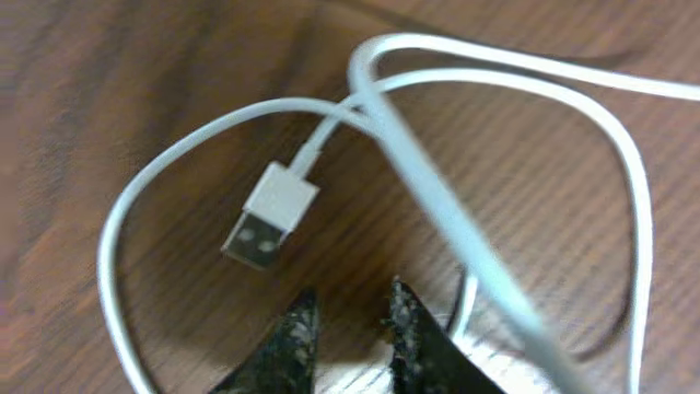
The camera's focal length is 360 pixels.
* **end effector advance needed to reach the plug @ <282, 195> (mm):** 10
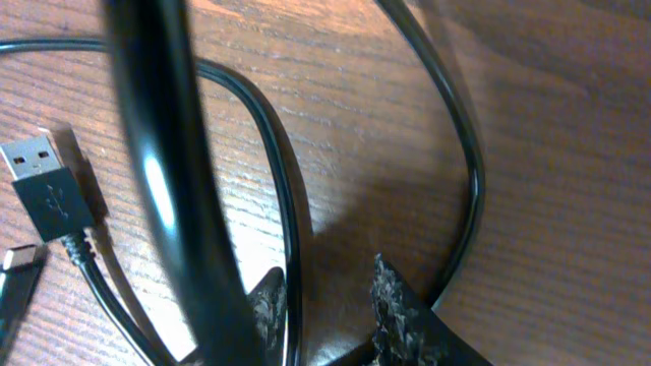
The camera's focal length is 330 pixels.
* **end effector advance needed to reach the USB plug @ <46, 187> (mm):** 20
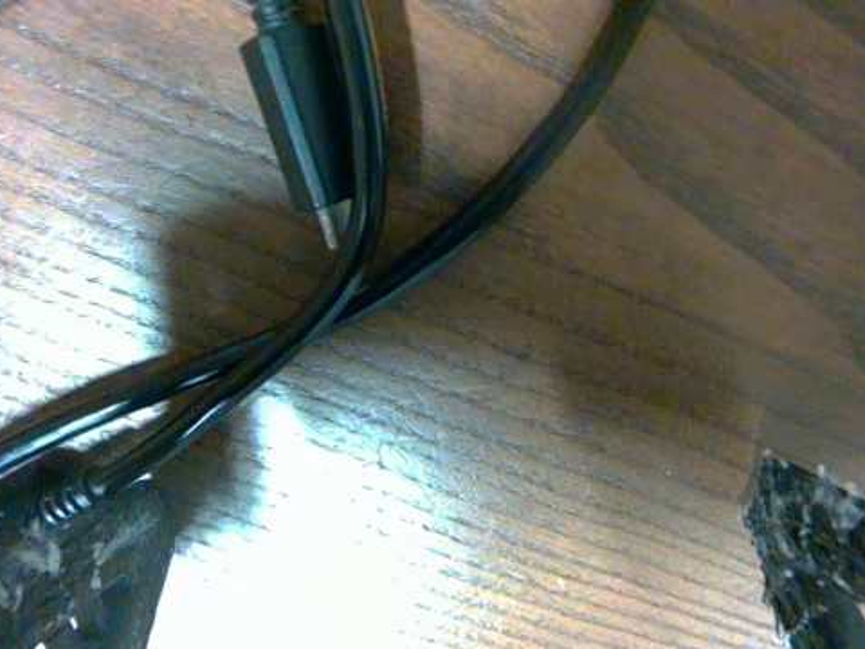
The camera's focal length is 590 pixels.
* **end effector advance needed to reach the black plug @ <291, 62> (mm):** 9
